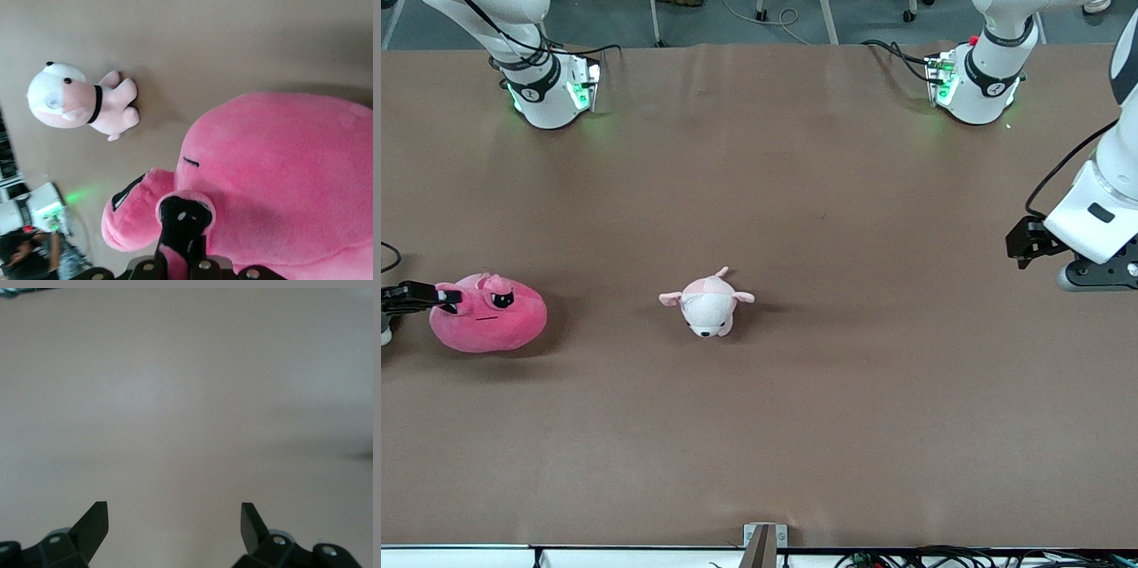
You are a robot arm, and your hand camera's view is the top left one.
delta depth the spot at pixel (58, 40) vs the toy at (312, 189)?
61.4 cm
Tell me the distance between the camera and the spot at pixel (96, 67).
64.8 cm
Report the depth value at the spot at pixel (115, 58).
57.6 cm
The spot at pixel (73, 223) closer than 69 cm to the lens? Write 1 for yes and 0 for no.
0
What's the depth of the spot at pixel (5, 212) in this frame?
108.2 cm
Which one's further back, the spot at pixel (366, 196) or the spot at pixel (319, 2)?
the spot at pixel (319, 2)
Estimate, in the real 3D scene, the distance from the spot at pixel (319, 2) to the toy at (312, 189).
20.9 cm
